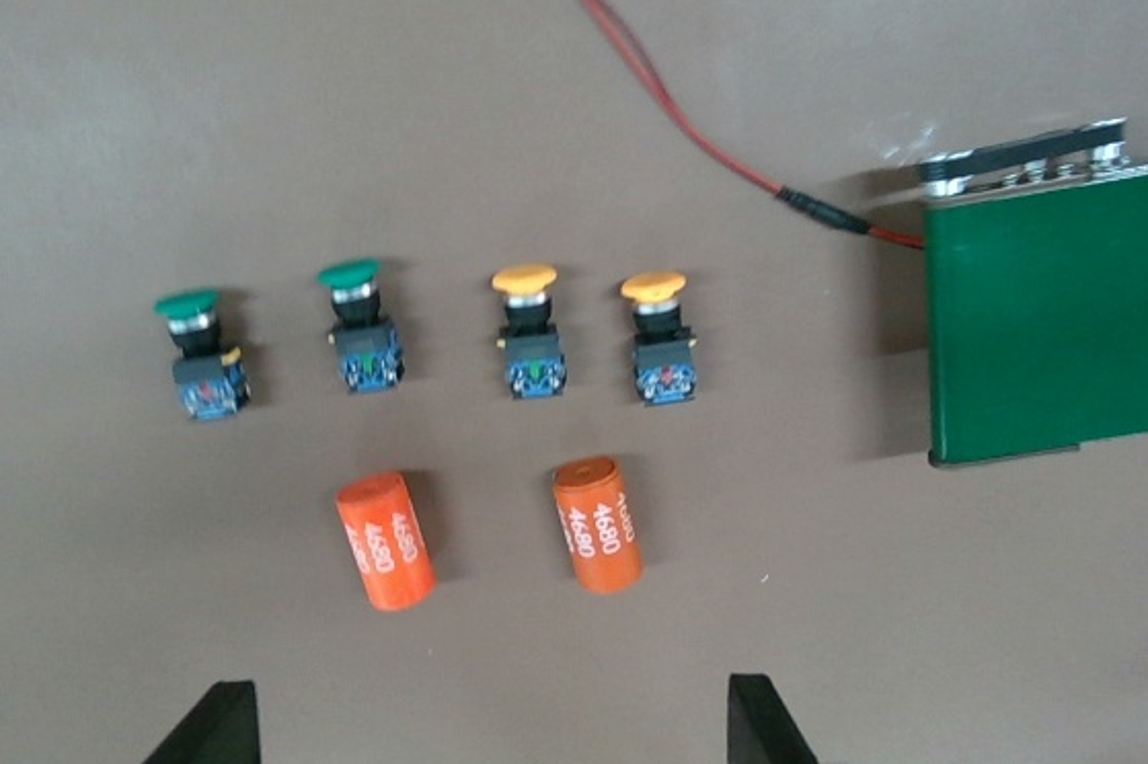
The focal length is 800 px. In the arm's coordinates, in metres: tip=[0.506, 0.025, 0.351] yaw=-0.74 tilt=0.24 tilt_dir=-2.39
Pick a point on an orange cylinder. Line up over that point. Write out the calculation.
Orange cylinder: pixel (374, 508)
Going straight down, the gripper lands at: (540, 317)
Gap right in the picture ≈ -0.108 m
Gap up in the picture ≈ -0.118 m
Picture right, in the arm's axes = (cos(yaw), sin(yaw)) = (cos(-0.74), sin(-0.74)) = (0.738, -0.674)
Picture up, in the arm's axes = (-sin(yaw), cos(yaw)) = (0.674, 0.738)
Move = gap right × picture right + gap up × picture up = -0.108 × (0.738, -0.674) + (-0.118) × (0.674, 0.738) = (-0.159, -0.014) m
Target = tip + move = (0.506, 0.025) + (-0.159, -0.014) = (0.347, 0.011) m
Length of the move = √((-0.159)² + (-0.014)²) = 0.160 m
Lined up before the move (within 0.02 m)? 0.160 ≥ 0.02, so no
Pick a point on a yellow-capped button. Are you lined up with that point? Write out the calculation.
Yellow-capped button: pixel (516, 282)
Going straight down, the gripper lands at: (540, 317)
Gap right in the picture ≈ -0.014 m
Gap up in the picture ≈ 0.023 m
Picture right, in the arm's axes = (cos(yaw), sin(yaw)) = (cos(-0.74), sin(-0.74)) = (0.738, -0.674)
Picture up, in the arm's axes = (-sin(yaw), cos(yaw)) = (0.674, 0.738)
Move = gap right × picture right + gap up × picture up = -0.014 × (0.738, -0.674) + 0.023 × (0.674, 0.738) = (0.005, 0.026) m
Target = tip + move = (0.506, 0.025) + (0.005, 0.026) = (0.511, 0.051) m
Length of the move = √(0.005² + 0.026²) = 0.026 m
Lined up (within 0.02 m)? 0.026 ≥ 0.02, so no
